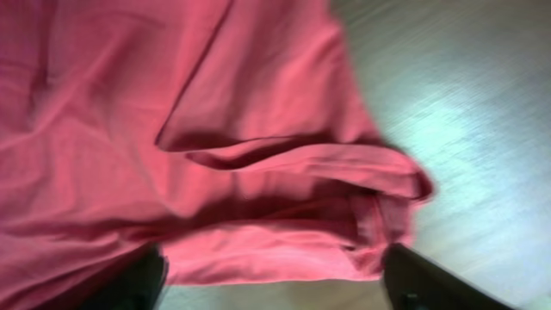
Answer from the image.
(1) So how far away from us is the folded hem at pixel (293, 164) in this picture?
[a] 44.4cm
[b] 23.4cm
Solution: [b]
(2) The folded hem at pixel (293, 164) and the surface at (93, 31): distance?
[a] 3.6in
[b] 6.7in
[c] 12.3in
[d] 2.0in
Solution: [b]
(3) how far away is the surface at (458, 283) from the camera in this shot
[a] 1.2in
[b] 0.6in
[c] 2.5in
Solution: [c]
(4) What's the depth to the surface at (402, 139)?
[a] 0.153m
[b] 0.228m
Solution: [b]
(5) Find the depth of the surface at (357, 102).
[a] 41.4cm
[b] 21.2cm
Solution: [b]
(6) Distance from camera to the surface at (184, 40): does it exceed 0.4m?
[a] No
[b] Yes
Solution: [a]
